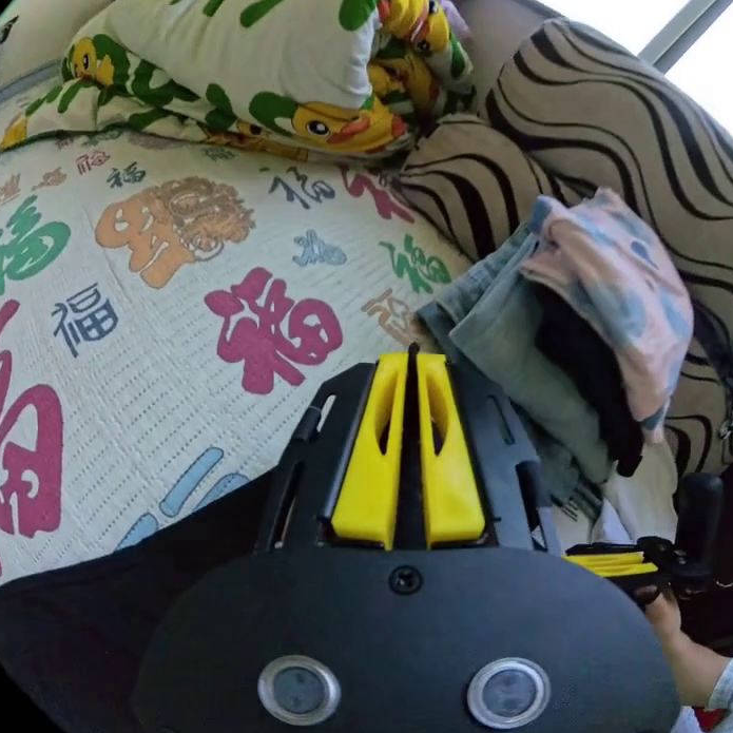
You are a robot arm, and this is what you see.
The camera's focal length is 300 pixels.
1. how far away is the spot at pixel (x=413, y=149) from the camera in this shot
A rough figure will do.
approximately 42 cm
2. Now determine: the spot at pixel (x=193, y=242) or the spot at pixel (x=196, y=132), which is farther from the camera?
the spot at pixel (x=196, y=132)
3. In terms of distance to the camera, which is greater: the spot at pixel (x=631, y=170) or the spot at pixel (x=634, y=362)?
the spot at pixel (x=631, y=170)
